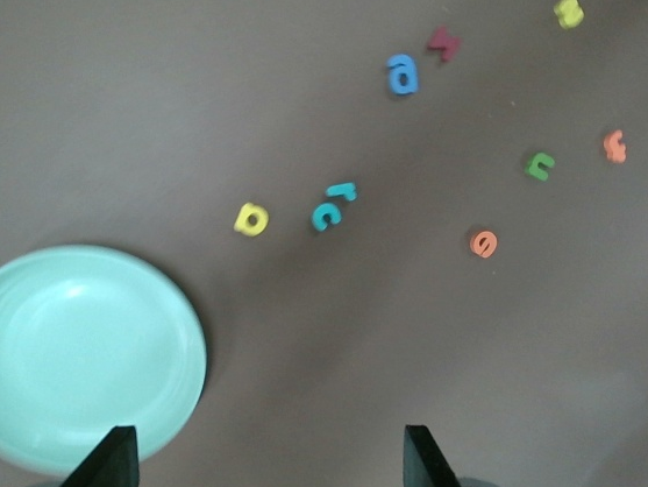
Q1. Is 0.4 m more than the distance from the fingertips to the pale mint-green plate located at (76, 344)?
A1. yes

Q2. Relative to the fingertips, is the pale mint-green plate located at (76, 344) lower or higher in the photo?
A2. higher

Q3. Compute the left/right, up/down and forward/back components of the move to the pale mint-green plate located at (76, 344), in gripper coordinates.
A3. 0.182 m left, 0.025 m down, 0.217 m forward

